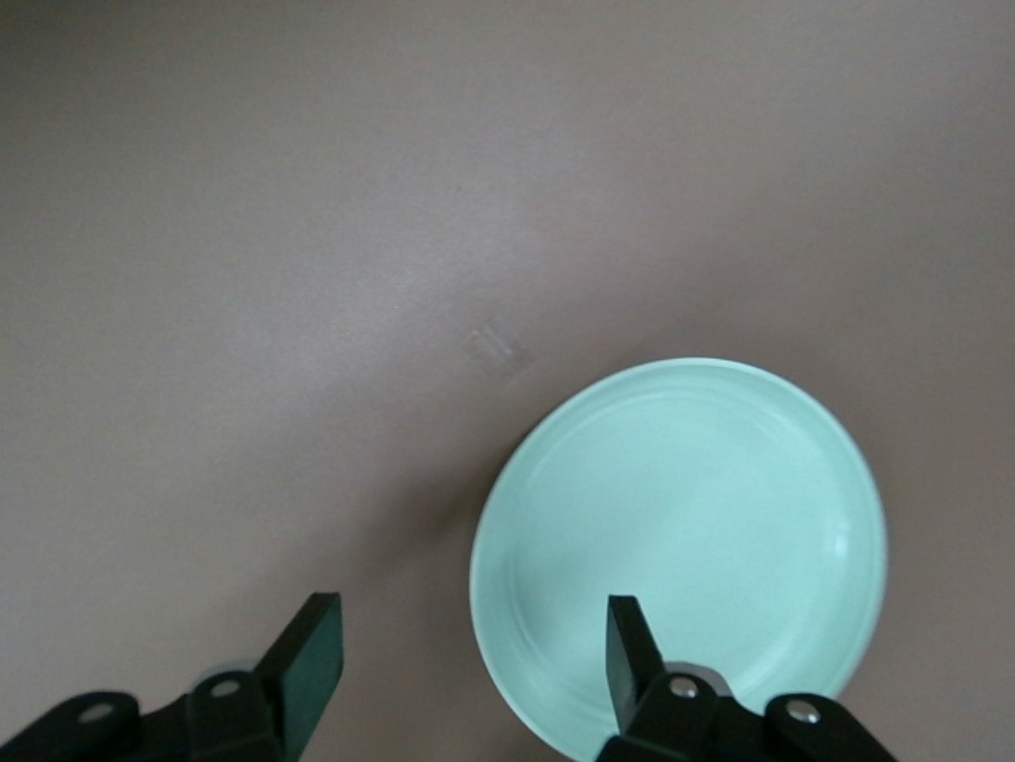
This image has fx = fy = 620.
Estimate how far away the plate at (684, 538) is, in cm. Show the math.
Actual size ~ 19.7 cm
Edges: (469, 601), (877, 494)
Size in the image = sqrt((877 - 469)**2 + (601 - 494)**2) = 422 px
Distance from the camera = focal length * actual size / size in the image = 620 * 19.7 / 422 = 28.9 cm
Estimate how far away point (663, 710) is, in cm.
10.4
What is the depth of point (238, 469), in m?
0.27
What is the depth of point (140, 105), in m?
0.26
